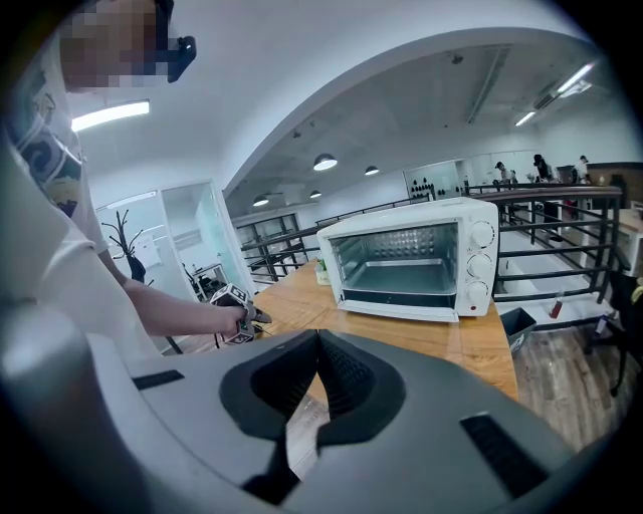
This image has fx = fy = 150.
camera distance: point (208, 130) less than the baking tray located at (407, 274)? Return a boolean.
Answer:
false
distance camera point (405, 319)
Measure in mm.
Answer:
Around 357 mm.
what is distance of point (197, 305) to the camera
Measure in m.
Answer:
Looks like 0.266 m.
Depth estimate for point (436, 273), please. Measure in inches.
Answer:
About 14.9 in from the camera.
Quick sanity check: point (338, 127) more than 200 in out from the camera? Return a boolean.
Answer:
false
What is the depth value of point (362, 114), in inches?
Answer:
101.7 in from the camera.
